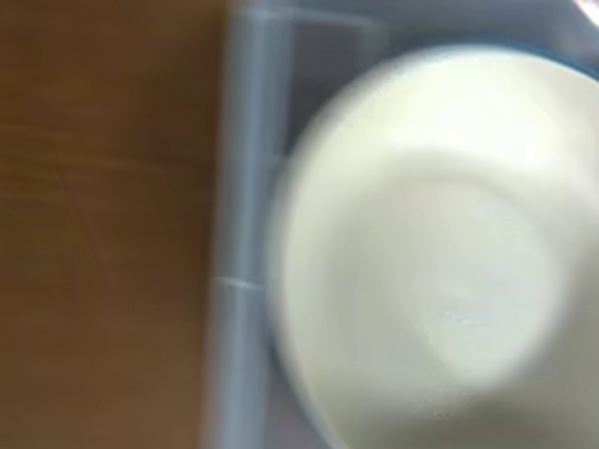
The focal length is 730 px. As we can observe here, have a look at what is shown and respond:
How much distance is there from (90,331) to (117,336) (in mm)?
13

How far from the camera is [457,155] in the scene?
13.93 inches

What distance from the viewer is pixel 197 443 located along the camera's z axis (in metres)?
0.334

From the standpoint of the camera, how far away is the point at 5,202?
1.052 feet

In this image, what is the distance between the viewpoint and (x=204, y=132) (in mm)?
350

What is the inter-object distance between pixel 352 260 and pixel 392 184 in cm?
4.0

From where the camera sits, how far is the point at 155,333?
334mm

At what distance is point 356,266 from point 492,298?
0.065 m

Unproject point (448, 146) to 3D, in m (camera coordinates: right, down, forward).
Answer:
(0.067, -0.036, 0.351)

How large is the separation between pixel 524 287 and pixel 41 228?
0.226m

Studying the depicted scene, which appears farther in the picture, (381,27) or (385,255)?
(381,27)

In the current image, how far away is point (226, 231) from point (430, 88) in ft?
0.366

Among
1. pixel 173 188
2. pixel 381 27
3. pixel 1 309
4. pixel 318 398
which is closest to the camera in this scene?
pixel 318 398

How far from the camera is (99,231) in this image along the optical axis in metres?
0.331

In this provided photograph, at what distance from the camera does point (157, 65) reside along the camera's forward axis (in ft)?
1.138

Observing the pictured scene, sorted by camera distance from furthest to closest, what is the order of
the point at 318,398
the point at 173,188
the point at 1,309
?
the point at 173,188, the point at 1,309, the point at 318,398

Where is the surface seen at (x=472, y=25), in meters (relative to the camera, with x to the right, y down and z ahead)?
(0.081, -0.094, 0.364)

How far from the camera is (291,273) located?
305 millimetres

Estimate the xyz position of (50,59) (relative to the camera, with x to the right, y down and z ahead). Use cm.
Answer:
(-11.8, -7.8, 33.3)

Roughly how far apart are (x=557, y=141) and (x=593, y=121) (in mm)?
17

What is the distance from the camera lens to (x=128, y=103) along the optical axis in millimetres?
341

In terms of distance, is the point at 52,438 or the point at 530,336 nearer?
the point at 52,438
